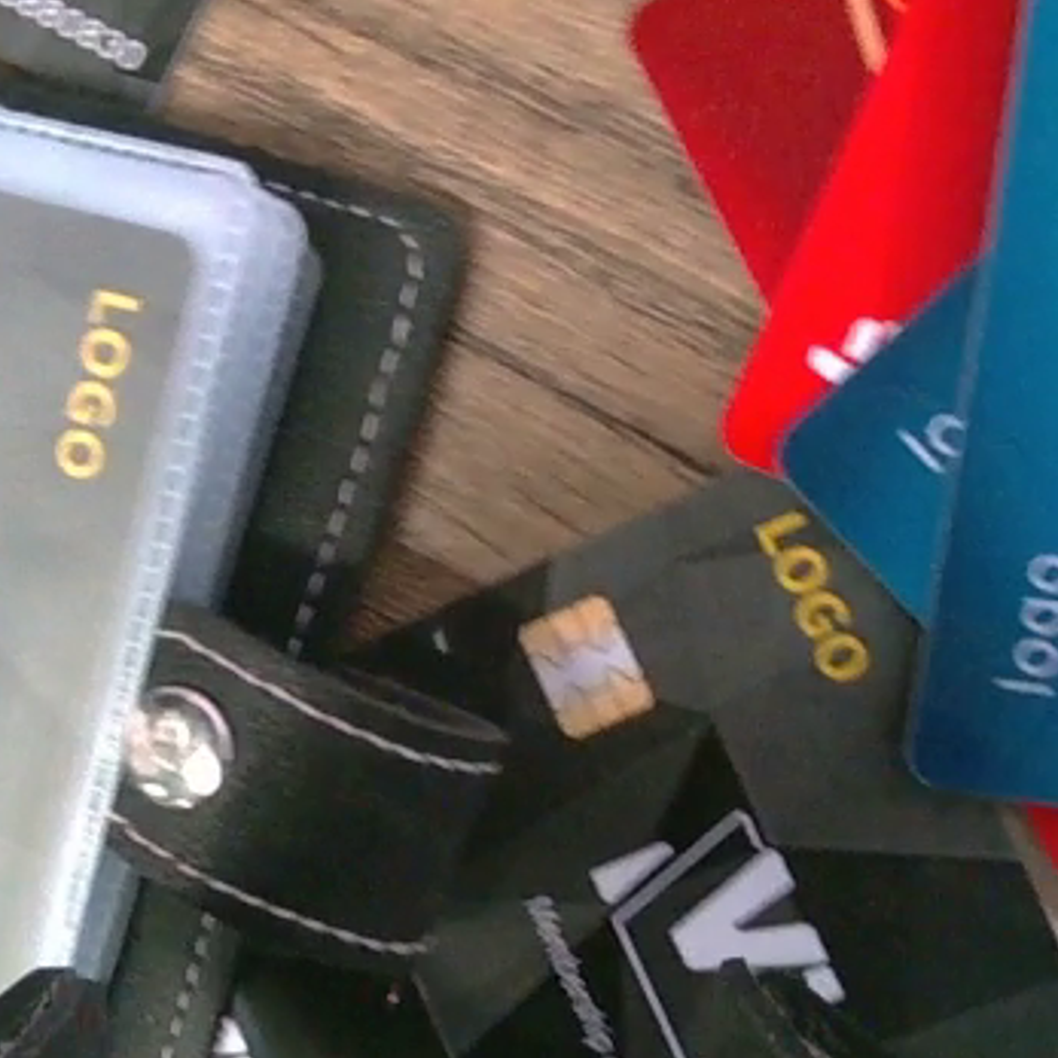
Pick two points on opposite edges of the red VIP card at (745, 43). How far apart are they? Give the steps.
Actual span ≈ 1.9 cm
Edges: (654, 0), (861, 97)
Span in pixels = √((861 − 654)² + (97 − 0)²) = 229 px
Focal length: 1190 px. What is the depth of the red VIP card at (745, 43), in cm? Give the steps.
Distance = focal length × actual span ÷ span in pixels = 1190 × 1.9 ÷ 229 = 9.9 cm
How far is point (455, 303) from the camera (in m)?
0.107
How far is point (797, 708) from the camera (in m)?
0.105
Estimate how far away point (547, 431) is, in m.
0.107
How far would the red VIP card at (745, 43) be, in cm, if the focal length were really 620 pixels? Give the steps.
Distance = focal length × actual span ÷ span in pixels = 620 × 1.9 ÷ 229 = 5.1 cm
